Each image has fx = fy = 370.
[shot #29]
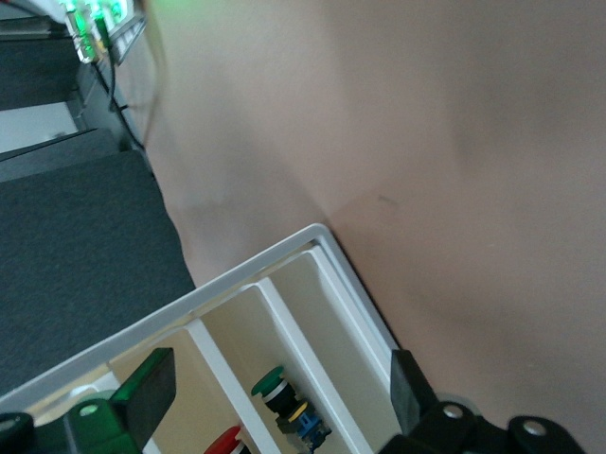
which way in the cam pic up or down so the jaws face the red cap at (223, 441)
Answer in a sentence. To be aimed dead at the red cap at (223, 441), I should move in my camera view down.
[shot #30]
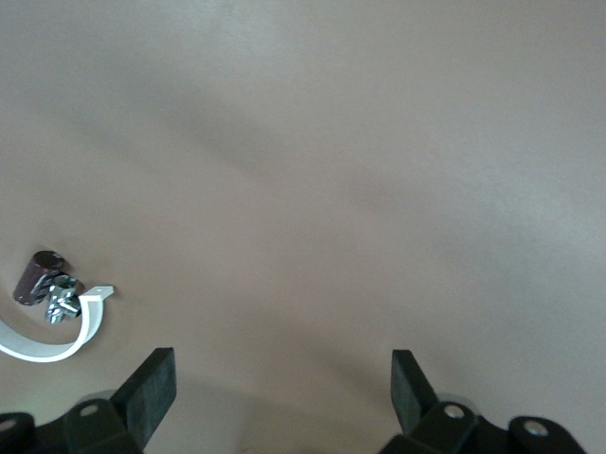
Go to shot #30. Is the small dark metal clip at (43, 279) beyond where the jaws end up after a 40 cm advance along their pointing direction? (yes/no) No.
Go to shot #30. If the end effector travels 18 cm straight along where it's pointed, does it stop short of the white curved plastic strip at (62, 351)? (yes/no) Yes.
